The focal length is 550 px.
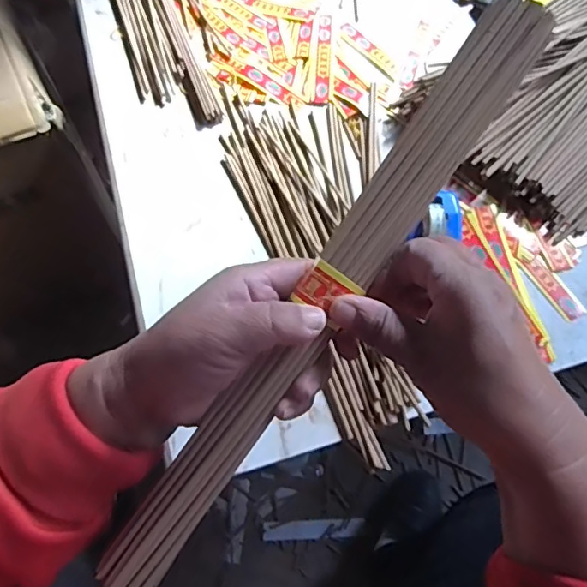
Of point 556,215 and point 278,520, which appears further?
point 278,520

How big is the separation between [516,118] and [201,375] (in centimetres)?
45.7

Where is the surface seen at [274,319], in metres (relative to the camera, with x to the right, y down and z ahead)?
(-0.009, 0.012, 0.254)

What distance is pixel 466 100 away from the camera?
0.864 feet

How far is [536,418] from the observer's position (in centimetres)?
23.6

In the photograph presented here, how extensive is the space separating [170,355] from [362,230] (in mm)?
111

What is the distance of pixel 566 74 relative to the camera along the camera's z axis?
1.877 ft

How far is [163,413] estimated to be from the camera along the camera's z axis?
282 mm

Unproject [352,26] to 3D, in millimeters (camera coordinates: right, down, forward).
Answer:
(76, -341, 685)

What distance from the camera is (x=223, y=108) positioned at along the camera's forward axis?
0.62 metres

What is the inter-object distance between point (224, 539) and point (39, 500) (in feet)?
2.00

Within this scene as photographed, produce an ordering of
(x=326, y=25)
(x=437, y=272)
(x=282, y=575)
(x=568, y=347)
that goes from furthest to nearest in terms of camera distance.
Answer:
(x=282, y=575), (x=326, y=25), (x=568, y=347), (x=437, y=272)

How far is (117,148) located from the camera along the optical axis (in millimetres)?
597

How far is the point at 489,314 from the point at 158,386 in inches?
6.28

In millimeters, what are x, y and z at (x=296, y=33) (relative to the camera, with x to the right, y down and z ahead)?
(4, -321, 663)

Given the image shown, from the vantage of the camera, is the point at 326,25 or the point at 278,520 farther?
the point at 278,520

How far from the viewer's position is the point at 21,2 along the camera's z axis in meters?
1.20

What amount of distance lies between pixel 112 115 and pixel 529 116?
0.45 meters

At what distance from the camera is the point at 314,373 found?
28.3 centimetres

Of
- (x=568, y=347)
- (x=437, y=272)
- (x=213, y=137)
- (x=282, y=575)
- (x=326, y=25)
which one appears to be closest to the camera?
(x=437, y=272)

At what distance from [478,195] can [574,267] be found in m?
0.12

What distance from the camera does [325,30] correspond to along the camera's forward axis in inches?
26.26
